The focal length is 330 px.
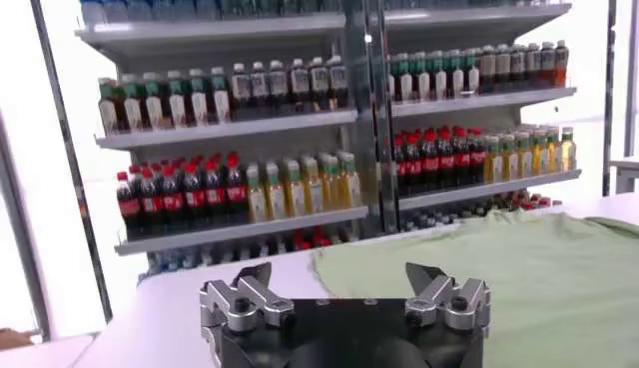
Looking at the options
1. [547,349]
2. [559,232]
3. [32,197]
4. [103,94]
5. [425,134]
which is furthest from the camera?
[32,197]

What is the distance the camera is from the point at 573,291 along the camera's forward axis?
435mm

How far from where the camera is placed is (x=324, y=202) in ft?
4.070

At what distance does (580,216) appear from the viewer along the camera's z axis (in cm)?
70.8

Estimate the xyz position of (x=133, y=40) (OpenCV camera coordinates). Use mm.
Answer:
(-630, -502, 1103)

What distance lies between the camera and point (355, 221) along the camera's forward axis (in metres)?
1.383

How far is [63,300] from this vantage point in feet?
5.564

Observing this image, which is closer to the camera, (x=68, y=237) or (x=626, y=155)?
(x=68, y=237)

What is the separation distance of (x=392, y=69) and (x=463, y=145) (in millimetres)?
414

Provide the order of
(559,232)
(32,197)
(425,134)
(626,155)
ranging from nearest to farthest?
(559,232) < (425,134) < (32,197) < (626,155)

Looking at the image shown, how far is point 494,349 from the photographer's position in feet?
1.131

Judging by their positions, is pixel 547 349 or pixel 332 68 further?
pixel 332 68

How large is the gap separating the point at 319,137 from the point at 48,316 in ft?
5.471

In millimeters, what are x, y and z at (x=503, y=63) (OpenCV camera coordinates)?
(754, -515, 1339)

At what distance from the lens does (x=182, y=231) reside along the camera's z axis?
3.745 feet

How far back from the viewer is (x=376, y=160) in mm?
1146

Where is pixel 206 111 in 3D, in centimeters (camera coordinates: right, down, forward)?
(-39.5, -27.0, 114.3)

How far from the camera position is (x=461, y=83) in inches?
51.60

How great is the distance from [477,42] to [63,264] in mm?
2376

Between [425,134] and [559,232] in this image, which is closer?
[559,232]

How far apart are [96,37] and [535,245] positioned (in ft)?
4.444

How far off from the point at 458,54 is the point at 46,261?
2.169 m

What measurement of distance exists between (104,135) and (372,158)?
92.1 centimetres
